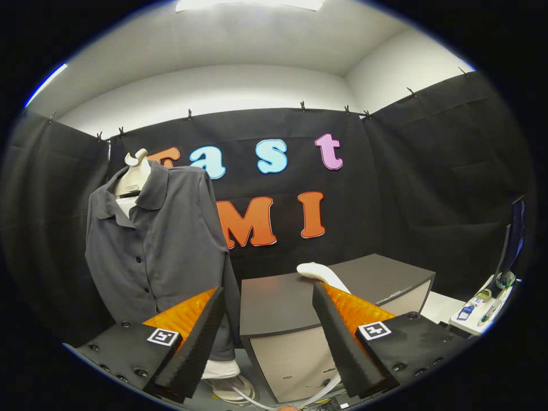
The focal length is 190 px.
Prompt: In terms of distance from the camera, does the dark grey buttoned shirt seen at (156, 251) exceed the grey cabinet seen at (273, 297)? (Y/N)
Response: N

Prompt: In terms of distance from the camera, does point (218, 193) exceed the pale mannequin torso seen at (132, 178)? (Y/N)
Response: Y

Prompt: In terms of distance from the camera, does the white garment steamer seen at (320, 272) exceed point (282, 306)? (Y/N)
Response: Y

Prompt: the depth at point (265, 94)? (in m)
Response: Close to 1.565 m.

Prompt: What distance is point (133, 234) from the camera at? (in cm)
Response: 38.7 cm from the camera.

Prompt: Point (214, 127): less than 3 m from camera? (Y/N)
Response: Y

